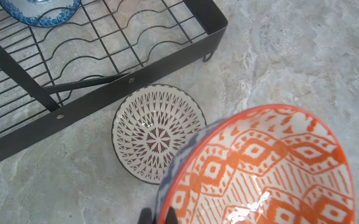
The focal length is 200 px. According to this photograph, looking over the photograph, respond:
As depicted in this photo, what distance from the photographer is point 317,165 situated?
0.134 metres

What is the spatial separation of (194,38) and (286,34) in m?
0.171

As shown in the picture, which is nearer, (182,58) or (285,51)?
(182,58)

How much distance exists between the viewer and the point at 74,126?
0.281 meters

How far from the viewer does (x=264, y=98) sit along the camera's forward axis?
0.341 meters

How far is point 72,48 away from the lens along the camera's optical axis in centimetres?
31.2

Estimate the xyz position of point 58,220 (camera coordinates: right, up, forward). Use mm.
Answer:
(-154, -128, 242)

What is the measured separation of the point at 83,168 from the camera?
0.265 meters

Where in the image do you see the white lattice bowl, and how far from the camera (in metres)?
(158, 134), 0.283 metres

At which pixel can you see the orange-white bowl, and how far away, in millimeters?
(262, 192), 148 millimeters

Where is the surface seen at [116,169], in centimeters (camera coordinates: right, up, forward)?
(-8.8, -7.4, 27.2)

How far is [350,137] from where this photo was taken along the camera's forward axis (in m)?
0.341

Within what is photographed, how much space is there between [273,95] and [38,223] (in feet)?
1.238

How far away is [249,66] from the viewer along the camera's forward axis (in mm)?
356

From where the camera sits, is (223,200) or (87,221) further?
(87,221)

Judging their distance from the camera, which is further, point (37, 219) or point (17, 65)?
point (37, 219)

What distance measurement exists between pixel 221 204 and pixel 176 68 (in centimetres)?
20.0

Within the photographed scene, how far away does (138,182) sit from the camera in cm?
27.1

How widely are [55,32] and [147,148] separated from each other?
0.805 ft
